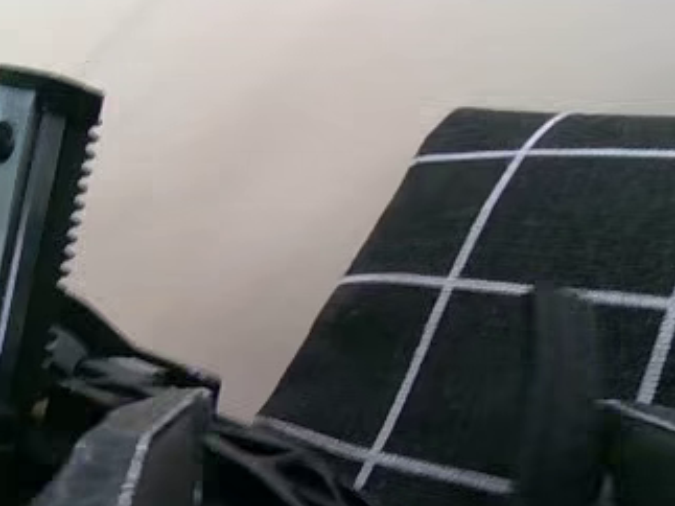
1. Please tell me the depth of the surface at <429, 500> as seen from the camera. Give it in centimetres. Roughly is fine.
That's 13 centimetres.
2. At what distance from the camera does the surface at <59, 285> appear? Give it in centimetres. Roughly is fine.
11 centimetres.
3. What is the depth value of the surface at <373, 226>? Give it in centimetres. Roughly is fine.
Depth: 19 centimetres.
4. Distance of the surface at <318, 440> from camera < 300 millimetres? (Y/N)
Y
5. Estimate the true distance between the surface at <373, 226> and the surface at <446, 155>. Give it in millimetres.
That's roughly 23 millimetres.
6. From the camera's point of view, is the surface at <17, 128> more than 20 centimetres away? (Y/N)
N
